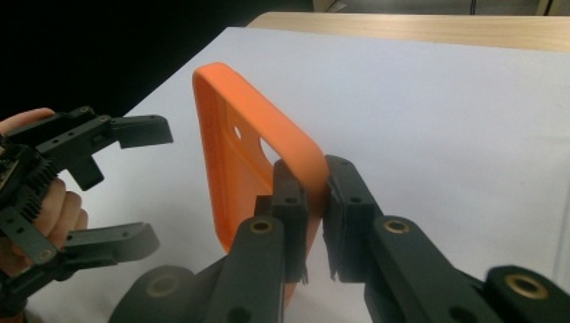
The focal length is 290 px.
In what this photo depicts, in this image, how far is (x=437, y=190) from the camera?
9.34 inches

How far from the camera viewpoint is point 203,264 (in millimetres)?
262

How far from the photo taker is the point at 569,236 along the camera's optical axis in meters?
0.189

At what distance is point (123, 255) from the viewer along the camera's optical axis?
0.149 m

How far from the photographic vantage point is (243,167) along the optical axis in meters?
0.158

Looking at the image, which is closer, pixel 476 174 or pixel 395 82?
pixel 476 174

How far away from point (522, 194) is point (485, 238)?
46 mm

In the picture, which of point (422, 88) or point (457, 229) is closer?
point (457, 229)

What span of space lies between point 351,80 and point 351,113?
0.060 metres

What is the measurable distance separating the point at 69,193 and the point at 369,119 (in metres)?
0.274

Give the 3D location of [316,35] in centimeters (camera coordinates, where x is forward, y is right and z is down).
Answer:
(45.2, 5.0, -19.4)

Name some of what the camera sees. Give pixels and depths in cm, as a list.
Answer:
- orange phone case (245, 175): 16.2 cm

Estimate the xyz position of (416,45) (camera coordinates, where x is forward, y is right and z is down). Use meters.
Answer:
(0.362, 0.164, -0.144)

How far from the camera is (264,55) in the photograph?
463 mm

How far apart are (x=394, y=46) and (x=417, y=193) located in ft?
0.725

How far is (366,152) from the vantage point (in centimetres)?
28.3

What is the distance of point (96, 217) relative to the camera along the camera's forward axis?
1.146 ft

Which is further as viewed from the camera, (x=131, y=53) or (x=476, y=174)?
(x=131, y=53)
